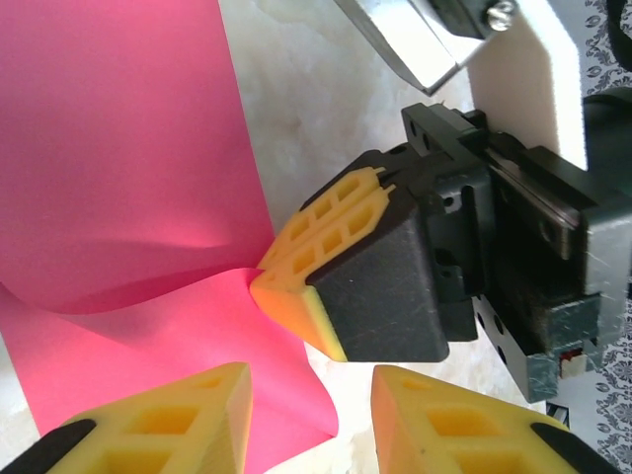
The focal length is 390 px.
From the viewpoint of this photo, the spot at pixel (203, 195) is 0.147 metres away.
The camera is separated from the spot at pixel (196, 202) by 0.144 metres.
The spot at pixel (113, 279) lies at roughly 0.124 metres from the camera.
Along the camera's viewing axis, the spot at pixel (372, 236) is 0.108 metres out.
In this image, the depth of the spot at pixel (141, 286) is roughly 0.130 metres.
